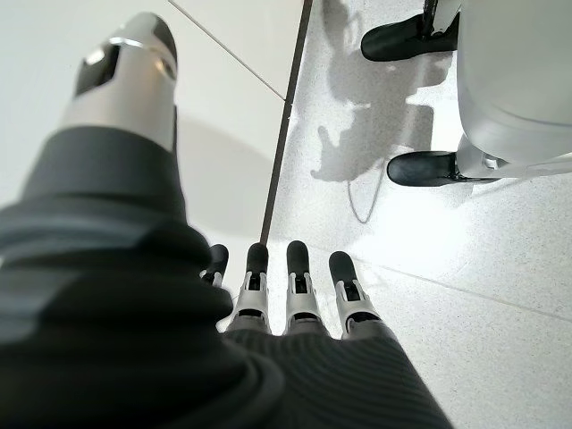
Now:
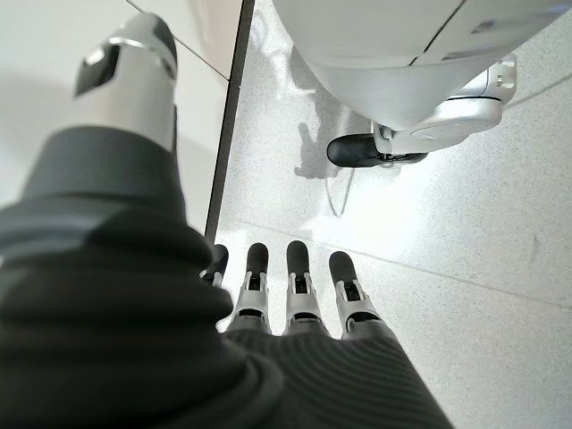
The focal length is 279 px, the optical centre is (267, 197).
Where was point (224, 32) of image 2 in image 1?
[283, 53]
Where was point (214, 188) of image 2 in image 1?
[265, 206]
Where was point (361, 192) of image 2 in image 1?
[426, 213]
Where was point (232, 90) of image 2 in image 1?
[286, 109]
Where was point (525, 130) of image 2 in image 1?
out of view
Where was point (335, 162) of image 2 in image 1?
[396, 180]
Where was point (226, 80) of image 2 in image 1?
[282, 100]
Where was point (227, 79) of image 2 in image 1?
[283, 99]
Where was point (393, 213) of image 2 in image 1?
[464, 237]
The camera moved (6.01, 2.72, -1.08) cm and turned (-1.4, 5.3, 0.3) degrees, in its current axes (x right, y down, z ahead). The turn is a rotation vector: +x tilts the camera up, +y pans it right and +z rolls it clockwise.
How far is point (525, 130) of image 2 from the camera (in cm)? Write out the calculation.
In image 1: out of view, so can't triangulate
Depth ≈ 53.0 cm
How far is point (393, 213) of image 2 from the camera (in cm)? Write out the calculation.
In image 1: (464, 237)
Lens distortion: too large to triangulate
Depth ≈ 59.2 cm
